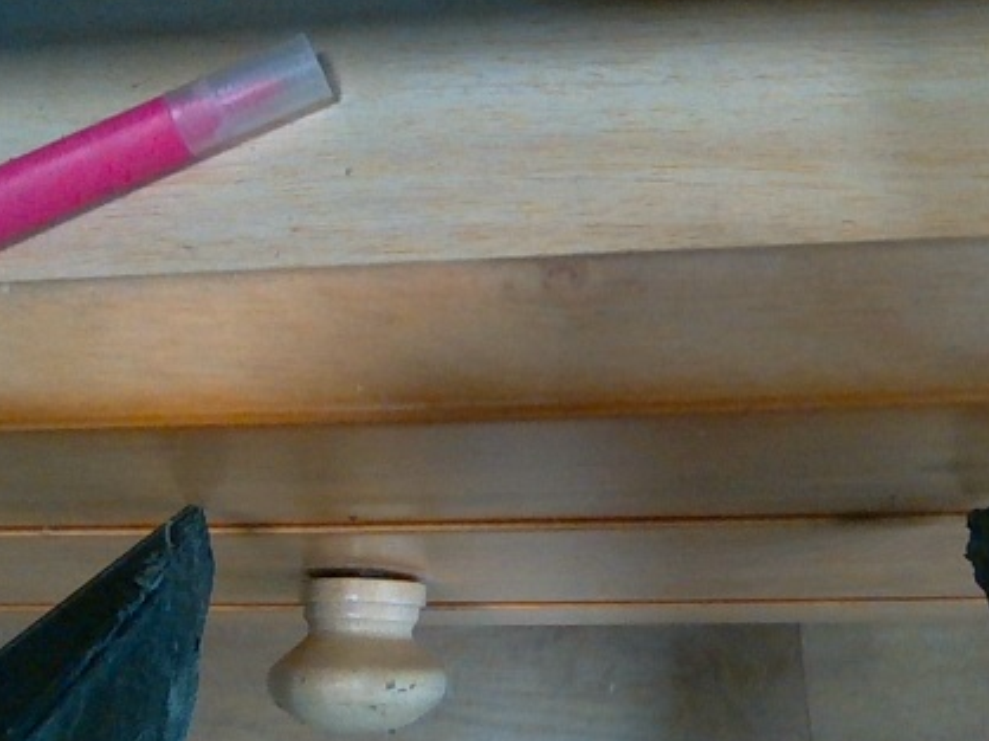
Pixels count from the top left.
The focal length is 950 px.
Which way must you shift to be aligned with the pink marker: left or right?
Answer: left
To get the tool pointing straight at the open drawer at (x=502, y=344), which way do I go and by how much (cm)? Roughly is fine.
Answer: left by 1, up by 3
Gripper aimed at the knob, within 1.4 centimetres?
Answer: no
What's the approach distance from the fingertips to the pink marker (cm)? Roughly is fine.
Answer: 10
